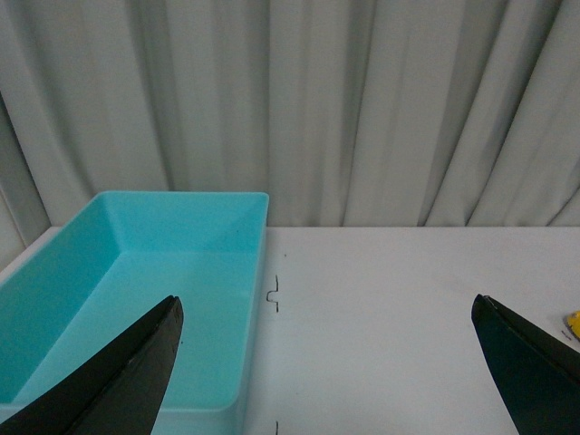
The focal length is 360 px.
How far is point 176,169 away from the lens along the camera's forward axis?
51.4 cm

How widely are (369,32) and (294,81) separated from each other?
0.107m

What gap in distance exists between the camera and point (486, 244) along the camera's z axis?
58.5 centimetres

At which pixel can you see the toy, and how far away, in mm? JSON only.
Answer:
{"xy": [573, 321], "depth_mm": 429}

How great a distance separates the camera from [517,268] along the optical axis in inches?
20.94

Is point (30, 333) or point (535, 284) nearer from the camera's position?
point (30, 333)

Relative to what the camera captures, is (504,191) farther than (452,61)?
Yes

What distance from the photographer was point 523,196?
54.2cm

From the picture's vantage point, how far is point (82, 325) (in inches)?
16.56

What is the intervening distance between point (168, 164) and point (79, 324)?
0.234 m

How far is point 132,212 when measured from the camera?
48.2 cm

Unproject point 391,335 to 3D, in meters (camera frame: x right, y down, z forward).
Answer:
(0.118, 0.132, 0.421)

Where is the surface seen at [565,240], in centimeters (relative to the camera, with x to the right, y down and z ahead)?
(46.0, 3.0, 59.6)

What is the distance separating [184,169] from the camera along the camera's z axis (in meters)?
0.509

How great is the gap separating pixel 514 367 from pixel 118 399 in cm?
8.7

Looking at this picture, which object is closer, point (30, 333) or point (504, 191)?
point (30, 333)

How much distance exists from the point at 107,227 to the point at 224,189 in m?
0.168

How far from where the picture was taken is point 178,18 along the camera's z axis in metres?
0.402
